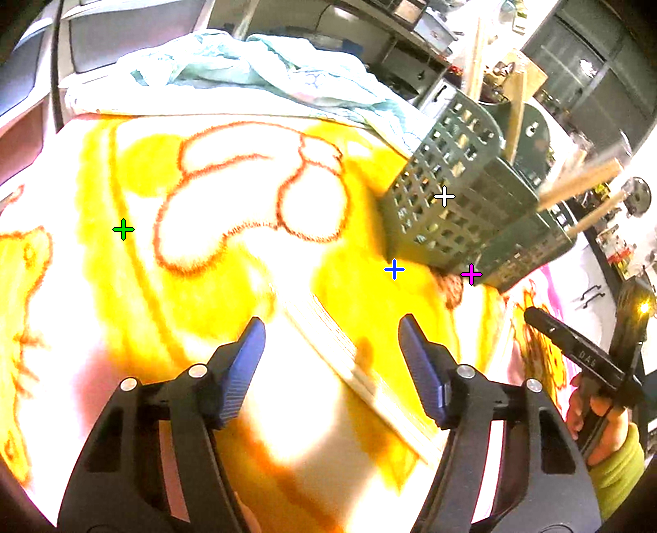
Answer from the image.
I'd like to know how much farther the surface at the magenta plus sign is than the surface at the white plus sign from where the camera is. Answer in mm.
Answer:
Depth difference is 73 millimeters.
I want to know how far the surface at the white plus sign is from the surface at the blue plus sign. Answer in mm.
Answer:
Just about 64 millimeters.
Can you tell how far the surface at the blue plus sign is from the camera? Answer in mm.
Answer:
It's about 180 millimeters away.
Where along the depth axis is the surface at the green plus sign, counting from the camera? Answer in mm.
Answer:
The camera is 108 millimeters from the surface at the green plus sign.
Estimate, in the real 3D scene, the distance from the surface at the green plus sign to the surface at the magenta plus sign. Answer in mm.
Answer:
About 274 millimeters.
